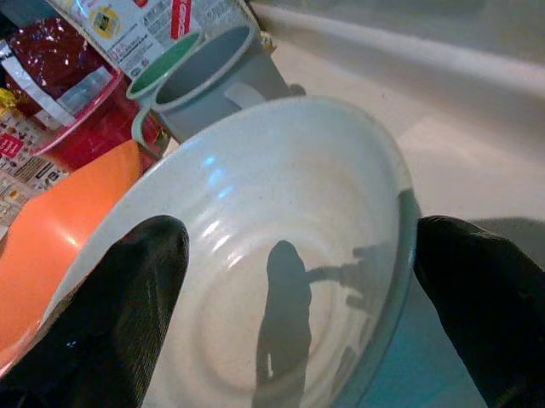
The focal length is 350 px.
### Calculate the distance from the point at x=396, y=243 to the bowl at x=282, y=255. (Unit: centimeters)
Around 8.4 cm.

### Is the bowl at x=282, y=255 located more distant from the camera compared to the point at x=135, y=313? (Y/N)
Y

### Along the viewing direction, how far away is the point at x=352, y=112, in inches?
4.6 in.

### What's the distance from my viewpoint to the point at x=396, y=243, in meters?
About 0.085 m.

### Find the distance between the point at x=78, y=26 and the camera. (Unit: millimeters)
The camera is 326 mm from the point at x=78, y=26.

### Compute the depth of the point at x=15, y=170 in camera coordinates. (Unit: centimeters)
That's 44.7 cm.

